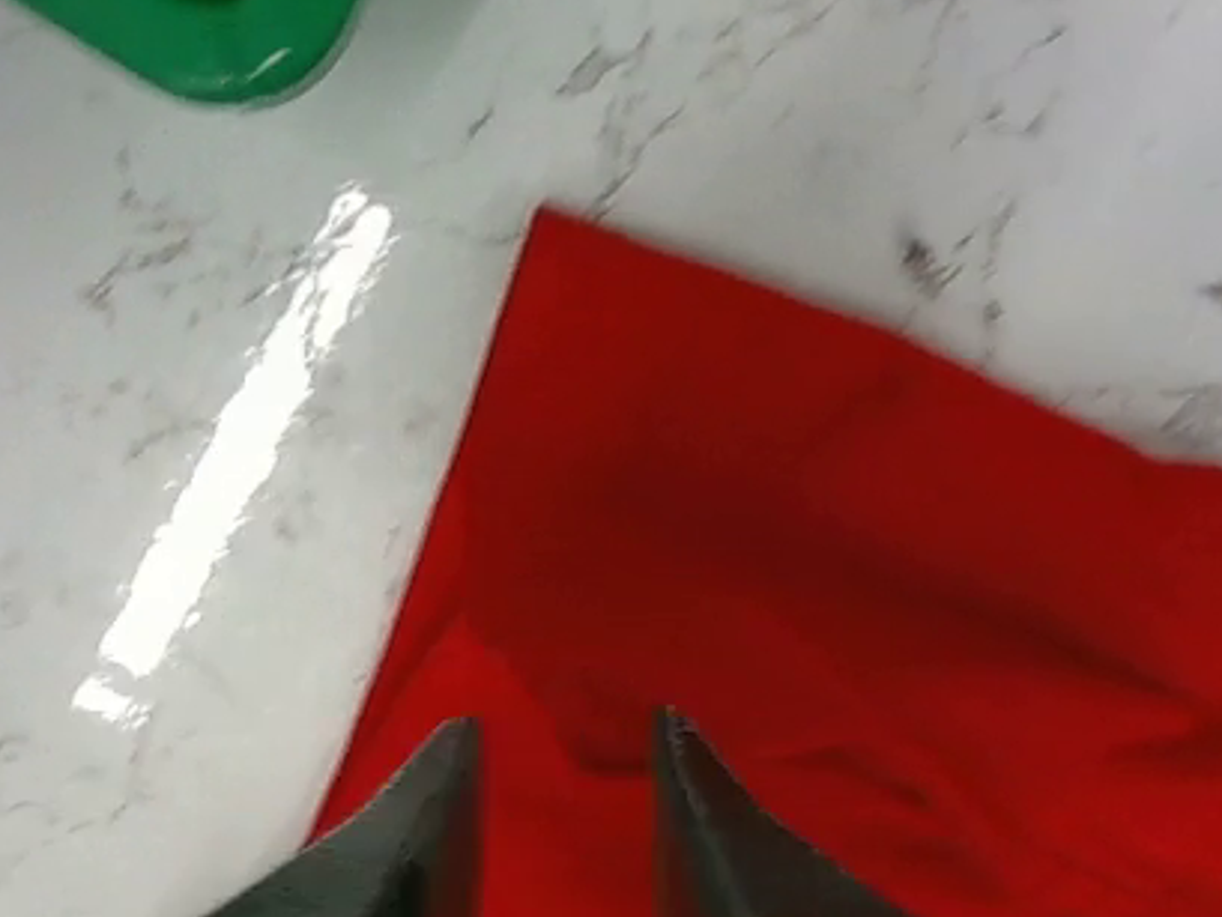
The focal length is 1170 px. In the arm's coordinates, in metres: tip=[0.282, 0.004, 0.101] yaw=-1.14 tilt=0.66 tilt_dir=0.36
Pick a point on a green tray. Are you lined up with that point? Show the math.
Green tray: at (228, 1)
Where the gripper would land if it went straight down: (540, 597)
Gap right in the picture ≈ -0.041 m
Gap up in the picture ≈ 0.094 m
Picture right, in the arm's axes = (cos(yaw), sin(yaw)) = (cos(-1.14), sin(-1.14)) = (0.418, -0.909)
Picture up, in the arm's axes = (-sin(yaw), cos(yaw)) = (0.909, 0.418)
Move = gap right * picture right + gap up * picture up = -0.041 * (0.418, -0.909) + 0.094 * (0.909, 0.418) = (0.068, 0.077) m
New position = tip + move = (0.282, 0.004) + (0.068, 0.077) = (0.350, 0.081) m
Distance to move = sqrt(0.068^2 + 0.077^2) = 0.103 m
Lined up (within 0.02 m)? 0.103 >= 0.02, so no
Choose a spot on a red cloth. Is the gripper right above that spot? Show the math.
Red cloth: at (1109, 703)
Where the gripper would land if it went straight down: (540, 597)
Gap right in the picture ≈ 0.119 m
Gap up in the picture ≈ -0.024 m
Picture right, in the arm's axes = (cos(yaw), sin(yaw)) = (cos(-1.14), sin(-1.14)) = (0.418, -0.909)
Picture up, in the arm's axes = (-sin(yaw), cos(yaw)) = (0.909, 0.418)
Move = gap right * picture right + gap up * picture up = 0.119 * (0.418, -0.909) + (-0.024) * (0.909, 0.418) = (0.028, -0.118) m
New position = tip + move = (0.282, 0.004) + (0.028, -0.118) = (0.310, -0.114) m
Distance to move = sqrt(0.028^2 + (-0.118)^2) = 0.121 m
Lined up (within 0.02 m)? 0.121 >= 0.02, so no
